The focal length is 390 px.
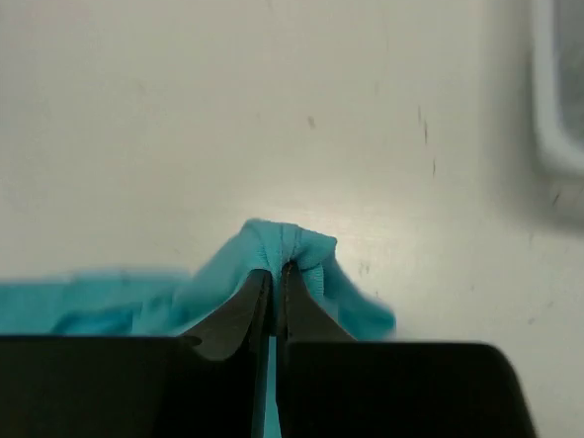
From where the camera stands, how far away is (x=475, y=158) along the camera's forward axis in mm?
363

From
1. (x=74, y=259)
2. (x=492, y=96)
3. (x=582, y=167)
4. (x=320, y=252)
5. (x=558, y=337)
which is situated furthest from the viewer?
(x=74, y=259)

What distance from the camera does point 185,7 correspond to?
47.2cm

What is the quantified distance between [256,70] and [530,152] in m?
0.290

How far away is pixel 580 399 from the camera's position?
0.986ft

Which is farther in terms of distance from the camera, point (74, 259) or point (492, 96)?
point (74, 259)

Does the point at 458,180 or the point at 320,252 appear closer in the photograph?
the point at 320,252

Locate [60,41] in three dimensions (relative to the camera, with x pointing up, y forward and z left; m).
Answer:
(0.227, 0.495, 0.295)

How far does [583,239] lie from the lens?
0.329 metres

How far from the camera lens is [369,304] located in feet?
1.135

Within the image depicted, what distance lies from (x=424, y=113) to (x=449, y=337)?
21.4 cm

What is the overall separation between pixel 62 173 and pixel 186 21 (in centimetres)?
23.1

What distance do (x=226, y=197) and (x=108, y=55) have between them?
0.249 m

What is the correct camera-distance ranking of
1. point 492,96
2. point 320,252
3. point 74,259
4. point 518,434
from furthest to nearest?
point 74,259 → point 492,96 → point 320,252 → point 518,434

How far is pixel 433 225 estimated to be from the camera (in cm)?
35.5

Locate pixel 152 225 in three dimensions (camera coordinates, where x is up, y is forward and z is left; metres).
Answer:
(-0.007, 0.407, 0.146)

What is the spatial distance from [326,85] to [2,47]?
0.436 meters

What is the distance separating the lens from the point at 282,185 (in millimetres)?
392

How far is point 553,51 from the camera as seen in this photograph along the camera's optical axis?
347mm

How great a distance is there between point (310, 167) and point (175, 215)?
5.87 inches

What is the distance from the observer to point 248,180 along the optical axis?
40.0 centimetres

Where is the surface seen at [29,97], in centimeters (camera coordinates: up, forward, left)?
(15.1, 48.2, 32.7)
